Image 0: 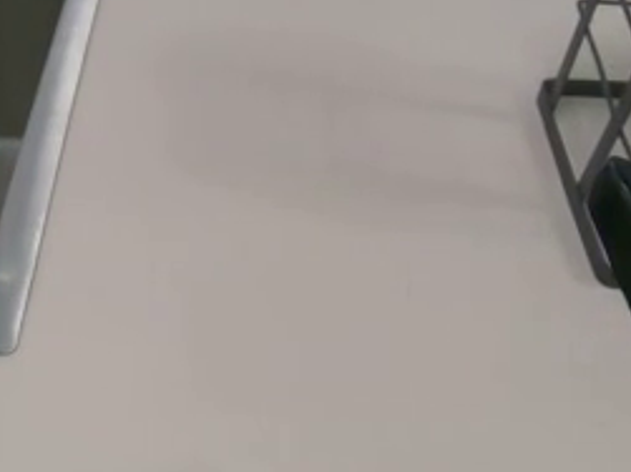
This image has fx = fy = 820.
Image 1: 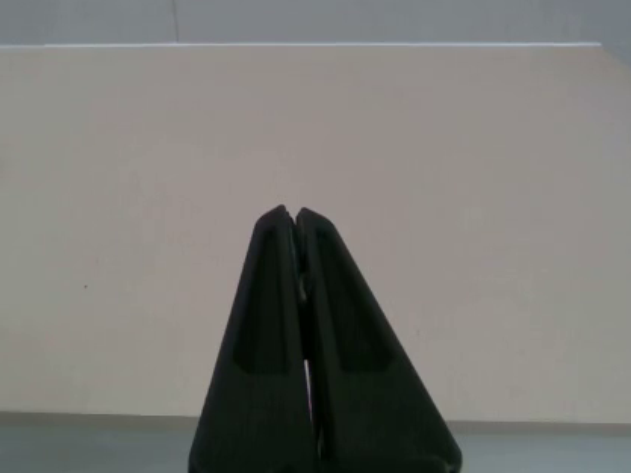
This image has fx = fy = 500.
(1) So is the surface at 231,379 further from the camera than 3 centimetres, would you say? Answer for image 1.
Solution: Yes.
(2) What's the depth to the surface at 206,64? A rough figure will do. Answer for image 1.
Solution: The camera is 60 centimetres from the surface at 206,64.
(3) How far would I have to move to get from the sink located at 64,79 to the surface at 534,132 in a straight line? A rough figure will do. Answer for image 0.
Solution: Best guess: 27 centimetres.
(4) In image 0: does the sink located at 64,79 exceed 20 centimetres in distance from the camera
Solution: Yes.
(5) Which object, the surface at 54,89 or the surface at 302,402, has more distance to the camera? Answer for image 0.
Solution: The surface at 54,89 is deeper.
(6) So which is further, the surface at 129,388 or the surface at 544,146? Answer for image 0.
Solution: I think the surface at 544,146.
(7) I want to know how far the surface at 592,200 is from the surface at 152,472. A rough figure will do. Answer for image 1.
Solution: Close to 43 centimetres.
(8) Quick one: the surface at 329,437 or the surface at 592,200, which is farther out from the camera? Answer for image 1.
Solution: The surface at 592,200 is the farther one.
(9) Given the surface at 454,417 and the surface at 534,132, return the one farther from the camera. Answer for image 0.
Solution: The surface at 534,132 is deeper.
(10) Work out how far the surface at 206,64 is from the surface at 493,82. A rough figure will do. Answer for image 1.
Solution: It's about 35 centimetres.
